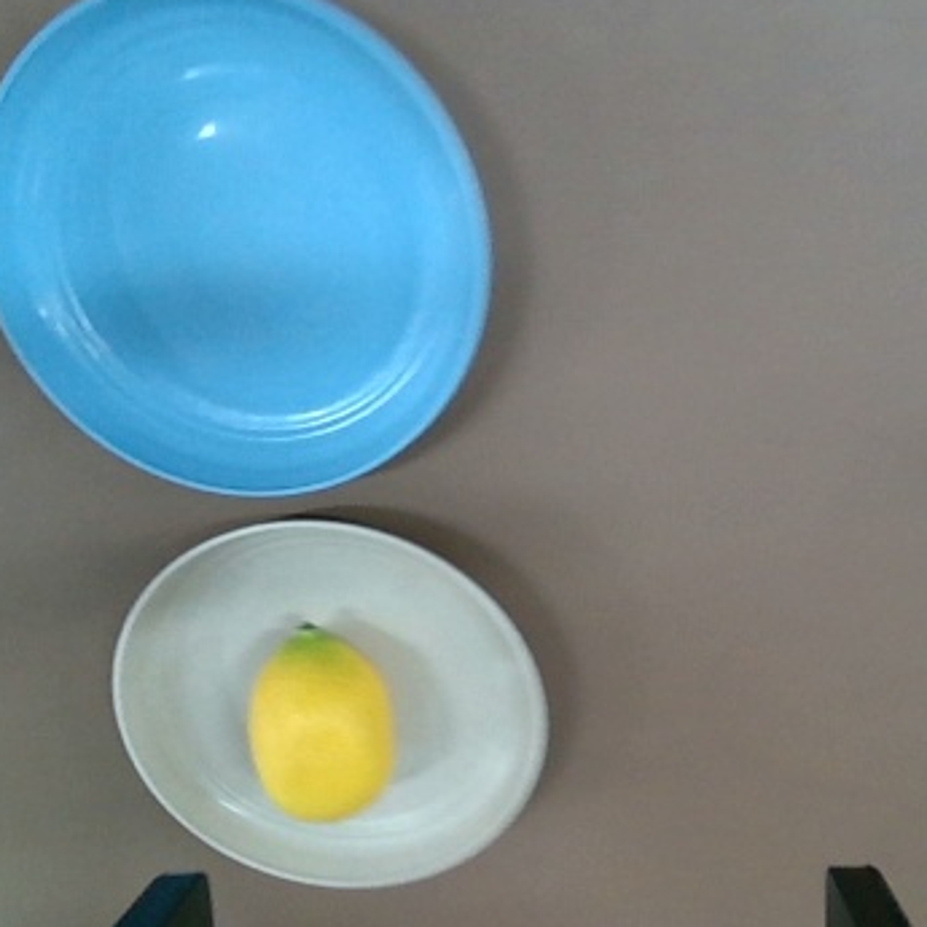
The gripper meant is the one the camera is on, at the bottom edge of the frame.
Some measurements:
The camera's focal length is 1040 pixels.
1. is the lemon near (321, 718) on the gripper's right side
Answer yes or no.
No
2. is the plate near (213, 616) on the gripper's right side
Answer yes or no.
No
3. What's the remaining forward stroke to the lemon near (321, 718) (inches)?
10.6 inches
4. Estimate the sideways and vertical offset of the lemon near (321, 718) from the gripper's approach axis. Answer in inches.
4.0 inches left / 2.4 inches down
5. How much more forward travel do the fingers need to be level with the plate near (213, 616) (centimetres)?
30.3 centimetres
